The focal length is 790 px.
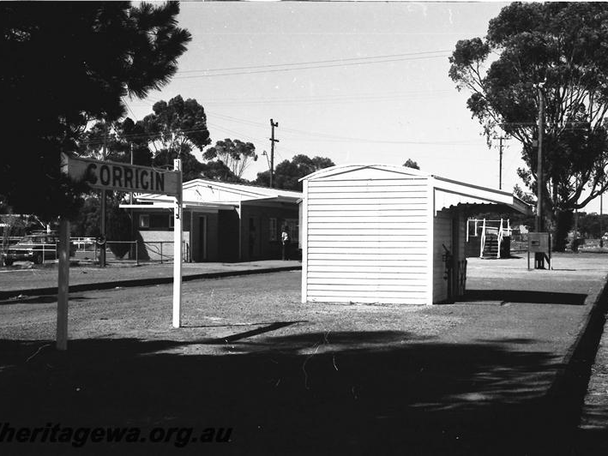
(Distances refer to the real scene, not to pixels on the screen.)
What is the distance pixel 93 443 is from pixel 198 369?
274 cm

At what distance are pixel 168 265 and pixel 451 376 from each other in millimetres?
23707

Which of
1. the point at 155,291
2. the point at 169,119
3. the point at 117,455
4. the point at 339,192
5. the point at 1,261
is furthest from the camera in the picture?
the point at 169,119

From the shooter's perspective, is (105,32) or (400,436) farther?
(105,32)

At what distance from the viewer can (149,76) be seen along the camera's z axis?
8296mm

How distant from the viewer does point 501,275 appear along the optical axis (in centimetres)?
2724

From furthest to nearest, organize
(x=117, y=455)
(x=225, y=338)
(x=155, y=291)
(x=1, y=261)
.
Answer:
(x=1, y=261)
(x=155, y=291)
(x=225, y=338)
(x=117, y=455)

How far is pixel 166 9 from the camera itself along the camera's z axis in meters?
8.29

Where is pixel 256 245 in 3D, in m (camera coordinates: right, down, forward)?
(-2.26, 0.84, 37.63)

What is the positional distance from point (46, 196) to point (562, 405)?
16.5ft

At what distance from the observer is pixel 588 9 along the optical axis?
49.7m

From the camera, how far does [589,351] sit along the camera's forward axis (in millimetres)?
11175

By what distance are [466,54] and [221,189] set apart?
2364 centimetres

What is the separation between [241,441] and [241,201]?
1195 inches

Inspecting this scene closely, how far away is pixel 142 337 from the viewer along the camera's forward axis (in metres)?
10.7

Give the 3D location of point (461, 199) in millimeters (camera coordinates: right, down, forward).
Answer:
(3033, -552, 15191)

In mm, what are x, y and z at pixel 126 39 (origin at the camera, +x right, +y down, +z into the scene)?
(-1830, -1949, 8089)

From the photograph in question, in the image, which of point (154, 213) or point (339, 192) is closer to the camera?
point (339, 192)

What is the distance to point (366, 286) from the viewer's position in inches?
615

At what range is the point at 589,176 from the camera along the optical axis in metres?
55.0

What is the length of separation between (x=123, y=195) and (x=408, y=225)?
135 feet

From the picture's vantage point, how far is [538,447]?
5515 mm

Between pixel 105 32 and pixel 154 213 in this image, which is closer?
pixel 105 32
